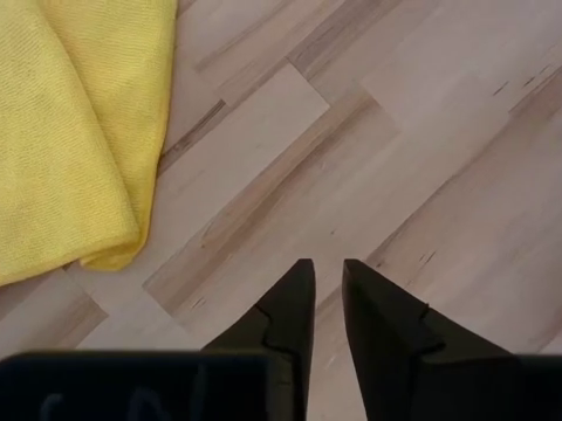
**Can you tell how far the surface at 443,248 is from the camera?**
26.6 centimetres

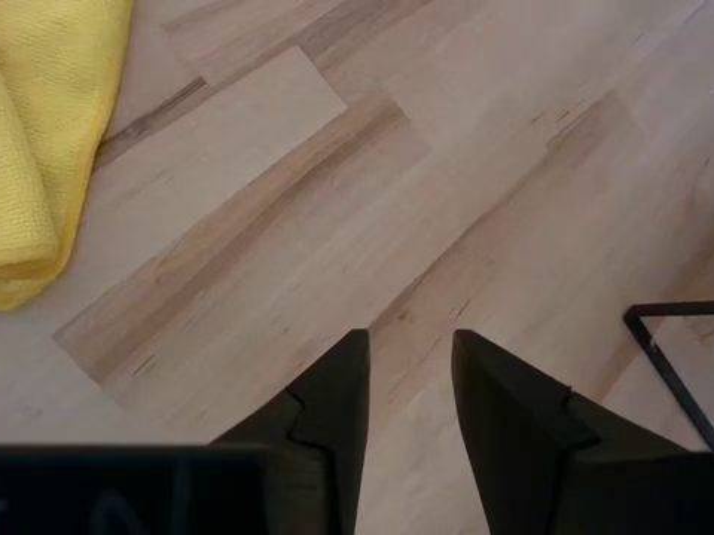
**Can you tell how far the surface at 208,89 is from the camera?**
23.7 centimetres

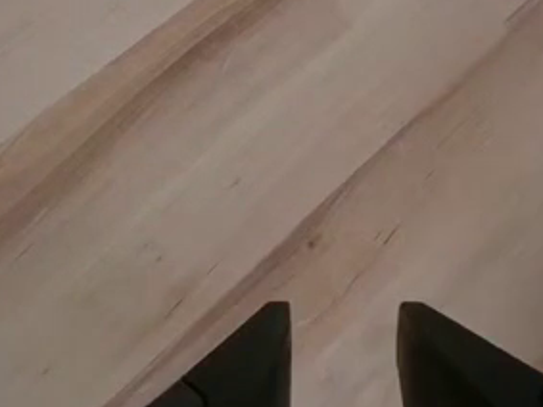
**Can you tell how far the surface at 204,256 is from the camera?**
24.2 centimetres

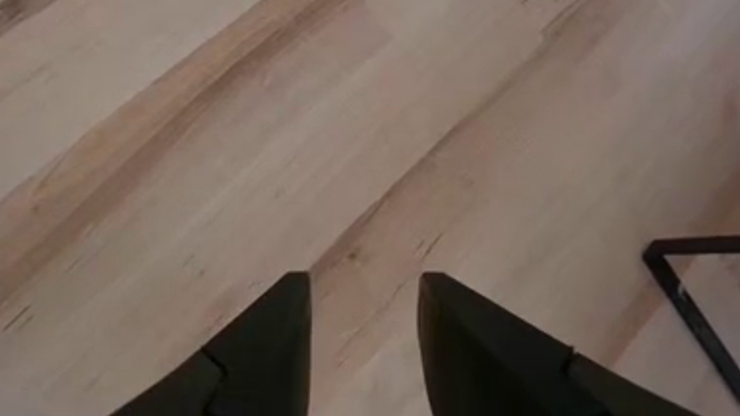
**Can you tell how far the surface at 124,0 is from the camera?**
22.7 centimetres

